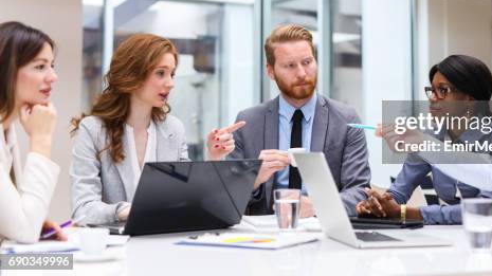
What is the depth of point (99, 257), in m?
1.90
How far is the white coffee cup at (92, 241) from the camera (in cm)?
191.0
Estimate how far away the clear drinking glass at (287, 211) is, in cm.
240.2
